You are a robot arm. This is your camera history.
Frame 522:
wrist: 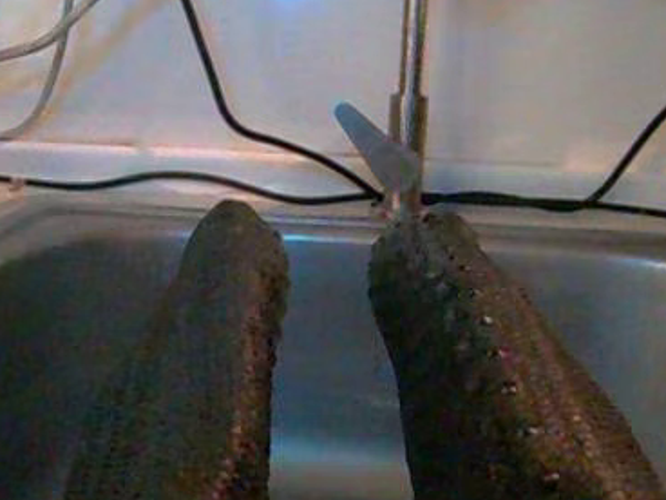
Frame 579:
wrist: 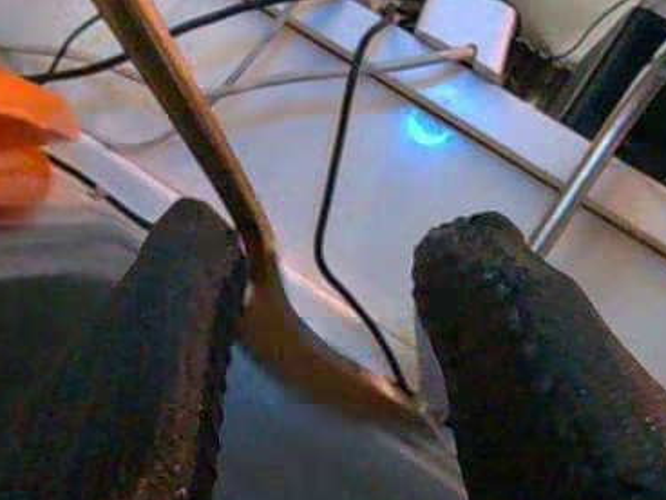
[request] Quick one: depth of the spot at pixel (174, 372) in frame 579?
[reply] 66 mm
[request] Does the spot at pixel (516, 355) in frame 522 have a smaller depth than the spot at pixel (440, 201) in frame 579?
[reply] yes
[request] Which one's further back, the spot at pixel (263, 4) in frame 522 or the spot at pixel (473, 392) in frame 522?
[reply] the spot at pixel (263, 4) in frame 522
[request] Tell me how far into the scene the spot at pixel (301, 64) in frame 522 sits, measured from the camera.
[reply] 530 mm
